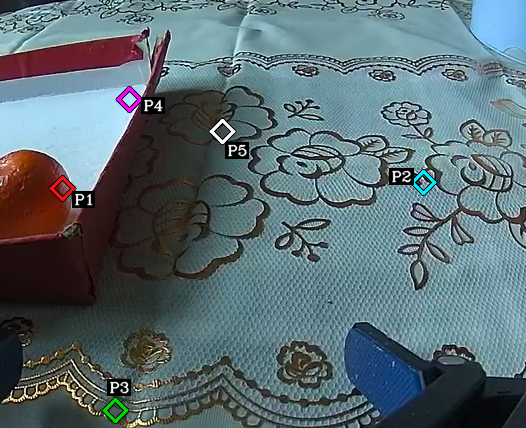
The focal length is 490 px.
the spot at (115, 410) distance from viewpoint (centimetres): 14
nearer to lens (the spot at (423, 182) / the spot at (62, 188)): spot at (62, 188)
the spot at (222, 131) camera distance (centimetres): 27
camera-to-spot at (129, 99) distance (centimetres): 30
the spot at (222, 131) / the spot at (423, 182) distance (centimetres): 11
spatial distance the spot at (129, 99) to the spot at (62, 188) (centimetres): 12
